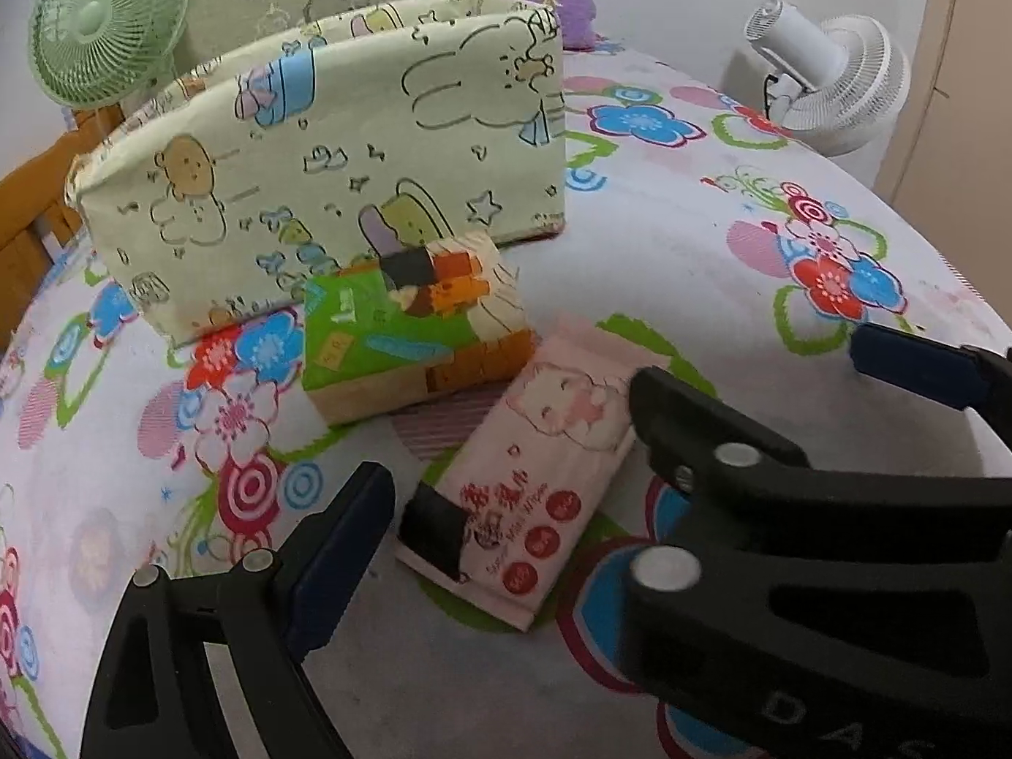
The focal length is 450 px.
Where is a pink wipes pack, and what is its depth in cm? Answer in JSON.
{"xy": [537, 476], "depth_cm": 11.4}
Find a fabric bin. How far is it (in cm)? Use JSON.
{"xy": [325, 175], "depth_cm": 13.0}
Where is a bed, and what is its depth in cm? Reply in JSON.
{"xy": [705, 286], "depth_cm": 17.4}
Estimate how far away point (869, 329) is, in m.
0.136
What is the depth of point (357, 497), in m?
0.091
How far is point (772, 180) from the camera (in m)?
0.239
